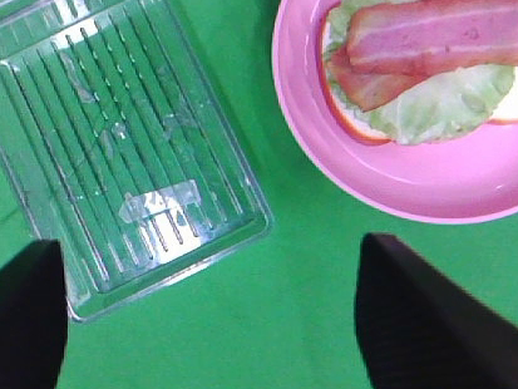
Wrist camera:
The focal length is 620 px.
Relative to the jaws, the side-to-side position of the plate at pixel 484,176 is 18.1 centimetres to the right.
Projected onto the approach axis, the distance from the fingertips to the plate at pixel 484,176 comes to 25.6 centimetres.
